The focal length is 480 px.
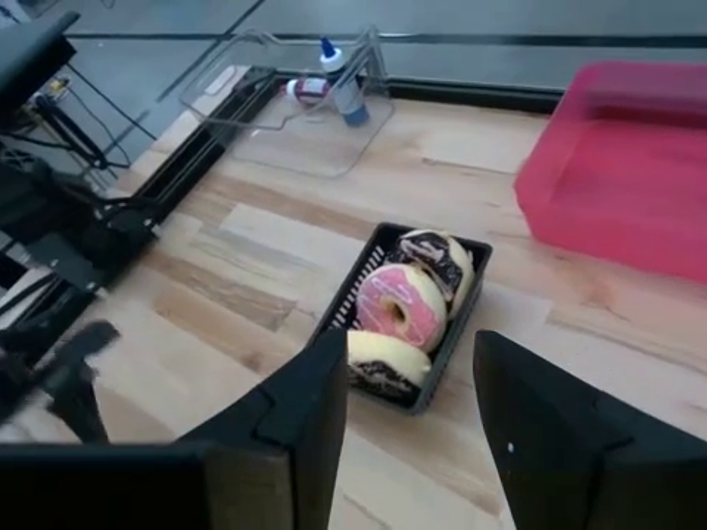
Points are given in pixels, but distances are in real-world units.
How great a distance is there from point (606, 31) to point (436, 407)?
218.6 cm

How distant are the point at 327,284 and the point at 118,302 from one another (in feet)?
0.963

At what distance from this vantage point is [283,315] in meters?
0.504

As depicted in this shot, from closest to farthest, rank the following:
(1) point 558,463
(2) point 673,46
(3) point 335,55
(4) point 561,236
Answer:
(1) point 558,463
(4) point 561,236
(3) point 335,55
(2) point 673,46

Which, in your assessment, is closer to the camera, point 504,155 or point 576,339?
point 576,339

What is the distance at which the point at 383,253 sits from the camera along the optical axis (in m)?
0.453

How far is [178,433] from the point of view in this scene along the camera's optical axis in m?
0.466

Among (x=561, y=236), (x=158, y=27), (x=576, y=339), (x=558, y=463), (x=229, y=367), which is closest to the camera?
(x=558, y=463)

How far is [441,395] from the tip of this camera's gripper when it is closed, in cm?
30.4

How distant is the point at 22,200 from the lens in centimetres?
53.6

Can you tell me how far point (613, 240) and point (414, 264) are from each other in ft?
0.532

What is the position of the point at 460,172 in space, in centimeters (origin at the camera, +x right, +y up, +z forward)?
(11.9, 10.3, 53.2)

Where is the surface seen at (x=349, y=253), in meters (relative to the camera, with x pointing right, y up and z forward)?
(-0.004, 0.012, 0.522)

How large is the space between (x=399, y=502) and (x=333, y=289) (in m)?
0.217

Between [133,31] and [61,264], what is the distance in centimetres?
413.0

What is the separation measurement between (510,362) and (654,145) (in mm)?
478

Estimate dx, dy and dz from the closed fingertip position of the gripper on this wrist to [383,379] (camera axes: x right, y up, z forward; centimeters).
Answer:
(0.8, -6.4, 24.1)

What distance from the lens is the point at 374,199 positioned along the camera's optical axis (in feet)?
1.821

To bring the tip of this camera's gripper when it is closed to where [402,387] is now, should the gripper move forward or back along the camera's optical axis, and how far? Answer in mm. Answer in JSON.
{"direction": "forward", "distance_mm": 240}

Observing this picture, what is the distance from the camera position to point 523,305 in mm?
413

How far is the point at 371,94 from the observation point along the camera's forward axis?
2.097 ft

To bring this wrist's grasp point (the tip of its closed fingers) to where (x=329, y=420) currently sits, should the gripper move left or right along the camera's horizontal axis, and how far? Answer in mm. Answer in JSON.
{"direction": "left", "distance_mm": 18}

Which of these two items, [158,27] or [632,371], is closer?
[632,371]

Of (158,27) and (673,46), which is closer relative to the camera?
(673,46)

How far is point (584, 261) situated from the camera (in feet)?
1.367

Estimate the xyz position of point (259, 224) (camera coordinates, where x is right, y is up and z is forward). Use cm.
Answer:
(-11.7, 5.0, 60.4)

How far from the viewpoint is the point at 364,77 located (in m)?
0.609
